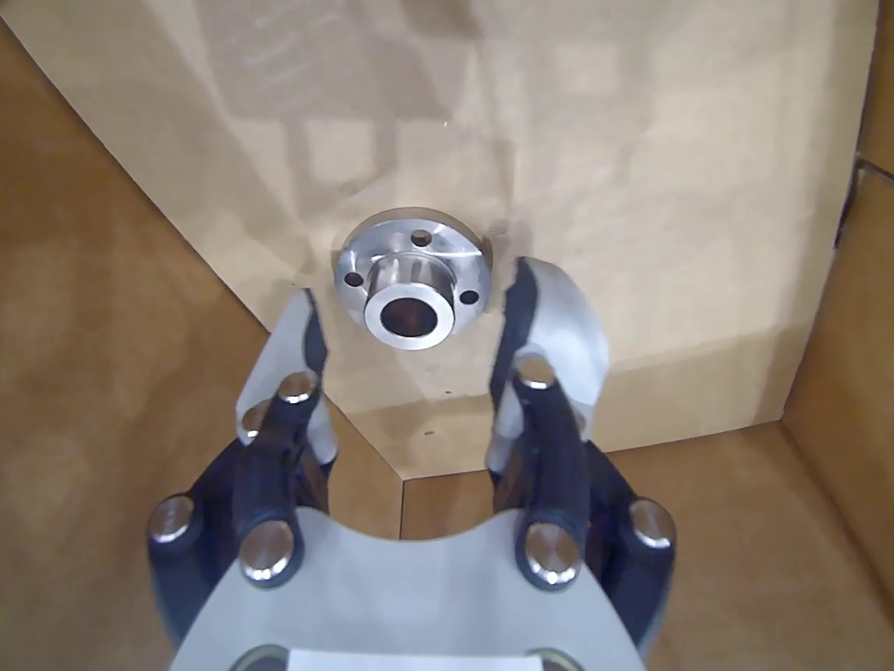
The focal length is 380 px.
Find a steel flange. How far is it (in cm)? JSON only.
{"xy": [406, 272], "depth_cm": 12.0}
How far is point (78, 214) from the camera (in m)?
0.104
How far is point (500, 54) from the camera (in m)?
0.092
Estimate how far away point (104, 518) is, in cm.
9.4
